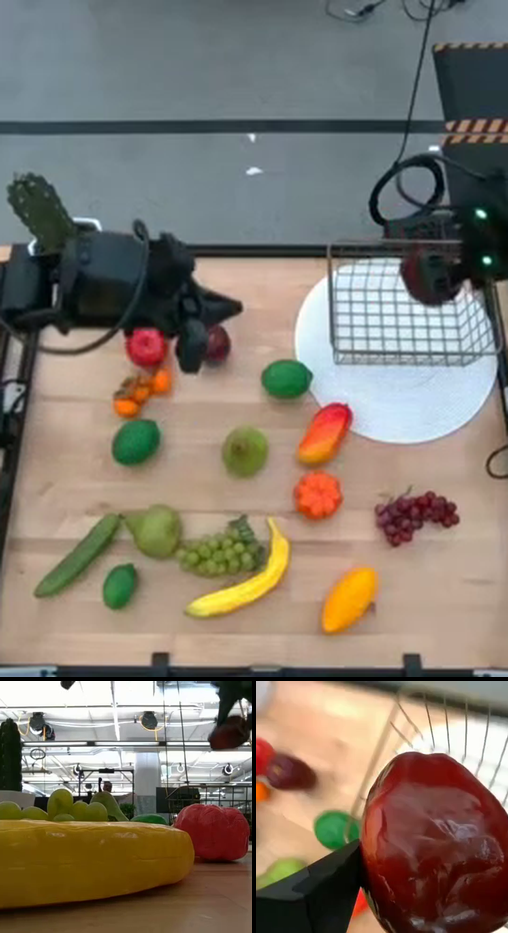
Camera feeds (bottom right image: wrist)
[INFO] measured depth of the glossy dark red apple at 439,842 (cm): 8
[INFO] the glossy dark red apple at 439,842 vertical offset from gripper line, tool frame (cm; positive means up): 2
